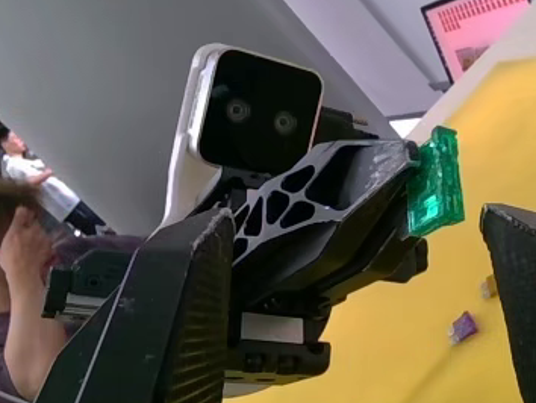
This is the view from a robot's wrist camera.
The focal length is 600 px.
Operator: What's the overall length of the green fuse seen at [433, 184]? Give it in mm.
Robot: 18 millimetres
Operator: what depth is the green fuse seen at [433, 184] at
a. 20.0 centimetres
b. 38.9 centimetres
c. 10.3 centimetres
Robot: c. 10.3 centimetres
